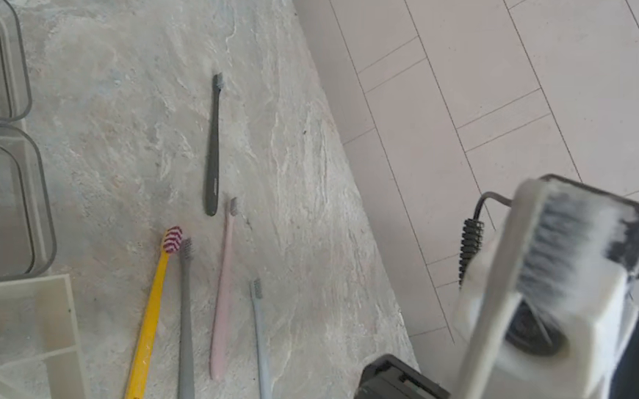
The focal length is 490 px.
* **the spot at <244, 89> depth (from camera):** 62.7 centimeters
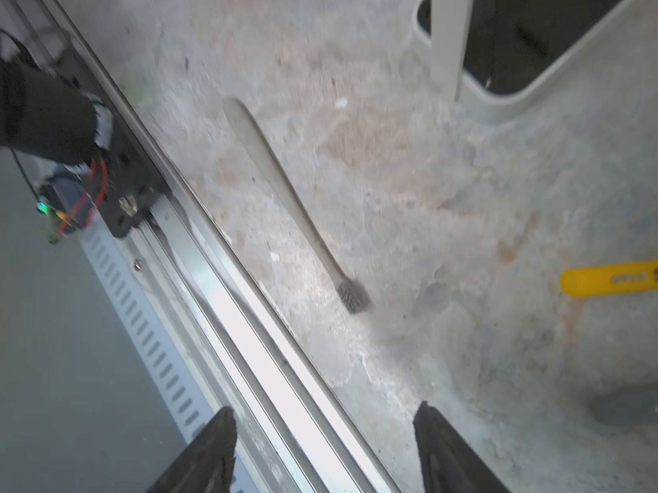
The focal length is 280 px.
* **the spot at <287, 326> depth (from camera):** 20.7 centimeters
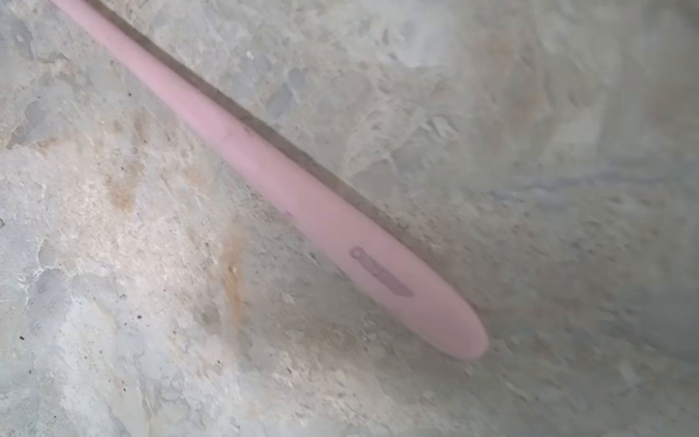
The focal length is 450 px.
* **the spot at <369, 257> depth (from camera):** 13.6 centimeters
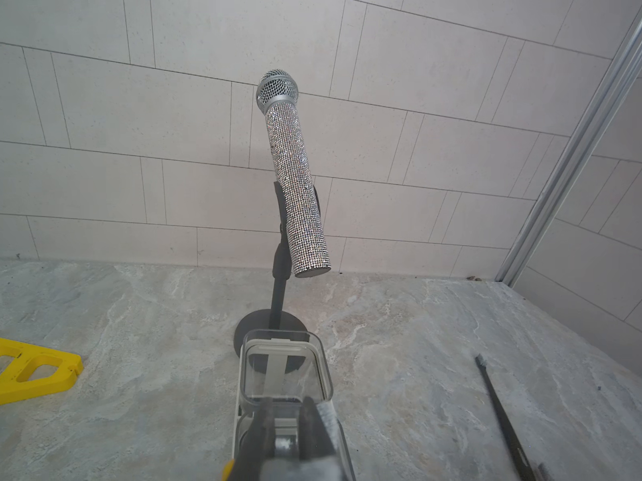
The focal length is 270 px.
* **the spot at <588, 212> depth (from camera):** 62.8 centimeters
